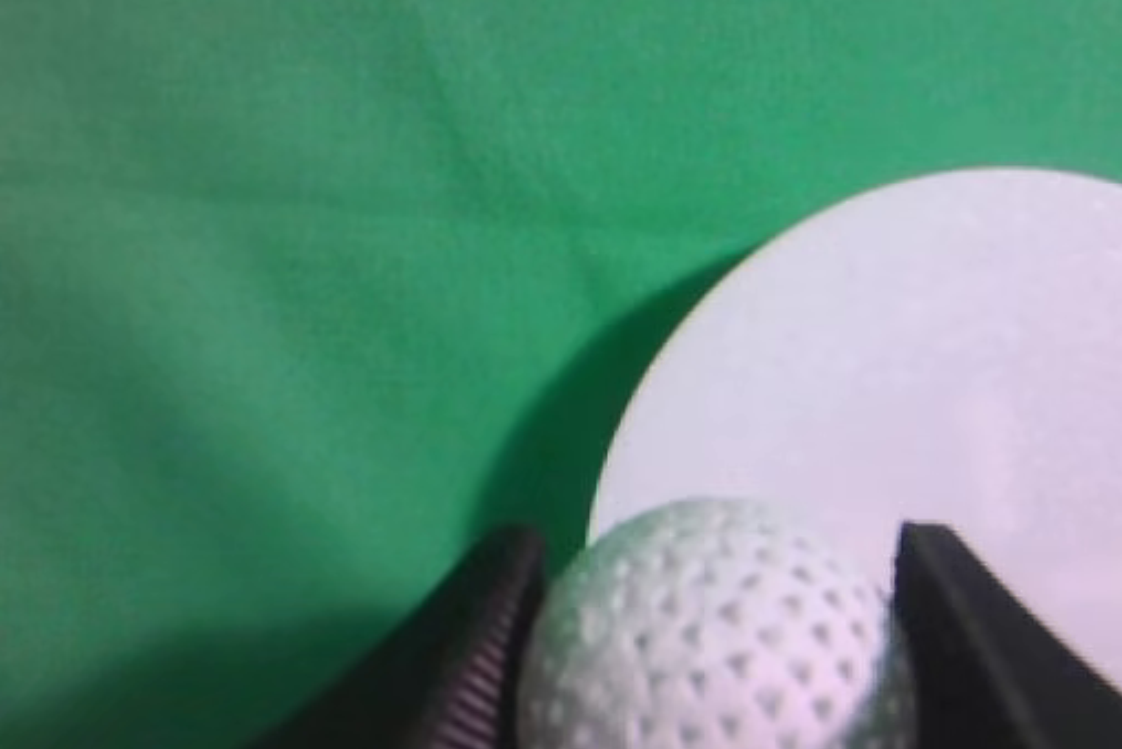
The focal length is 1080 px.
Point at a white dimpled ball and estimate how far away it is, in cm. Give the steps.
Pixel: (716, 688)
Endpoints: (520, 694), (913, 694)
Apparent size = 913 - 520 = 393 px
True size ~ 3.5 cm
Depth = focal length * true size / apparent size = 1080 * 3.5 / 393 = 9.6 cm
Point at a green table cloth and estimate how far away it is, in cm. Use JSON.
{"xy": [332, 162], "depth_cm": 18.6}
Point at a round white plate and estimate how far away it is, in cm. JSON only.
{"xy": [1059, 429], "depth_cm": 16.5}
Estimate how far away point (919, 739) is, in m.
0.10
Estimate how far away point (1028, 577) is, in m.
0.17
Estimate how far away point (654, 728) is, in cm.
9.5
